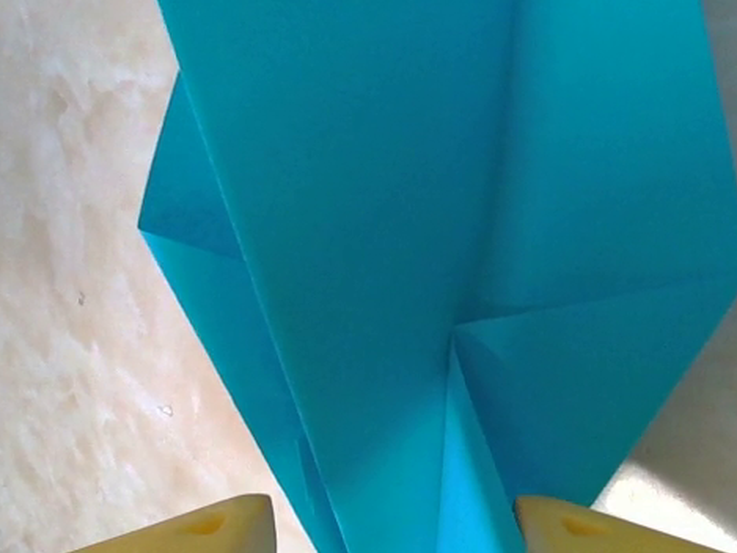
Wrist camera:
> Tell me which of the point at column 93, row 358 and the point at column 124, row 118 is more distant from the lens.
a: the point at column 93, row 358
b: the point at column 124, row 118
a: the point at column 93, row 358
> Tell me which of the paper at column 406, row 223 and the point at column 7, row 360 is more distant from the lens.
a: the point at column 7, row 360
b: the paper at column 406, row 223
a: the point at column 7, row 360
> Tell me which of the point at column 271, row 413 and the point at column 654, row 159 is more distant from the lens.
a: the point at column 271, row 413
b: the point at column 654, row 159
a: the point at column 271, row 413
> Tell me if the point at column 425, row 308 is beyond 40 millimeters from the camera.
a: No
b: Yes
b: Yes
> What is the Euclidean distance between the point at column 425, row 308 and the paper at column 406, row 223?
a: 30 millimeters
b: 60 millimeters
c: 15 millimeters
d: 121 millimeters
c: 15 millimeters
